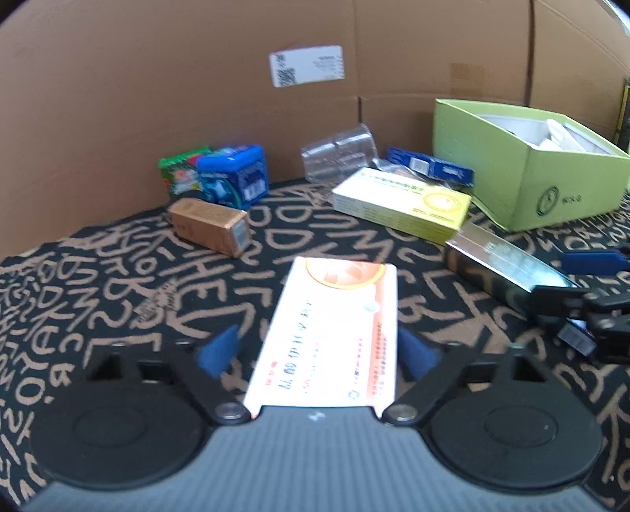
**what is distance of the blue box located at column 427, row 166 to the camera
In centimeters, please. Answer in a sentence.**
In camera coordinates, the blue box located at column 427, row 166 has a depth of 27.0 cm.

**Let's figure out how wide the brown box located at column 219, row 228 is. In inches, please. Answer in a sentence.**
The brown box located at column 219, row 228 has a width of 1.5 in.

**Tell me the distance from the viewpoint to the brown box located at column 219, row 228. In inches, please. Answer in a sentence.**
The brown box located at column 219, row 228 appears at a camera distance of 8.7 in.

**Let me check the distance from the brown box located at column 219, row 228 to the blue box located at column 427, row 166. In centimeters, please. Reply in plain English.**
Straight-line distance, the brown box located at column 219, row 228 to the blue box located at column 427, row 166: 20.6 cm.

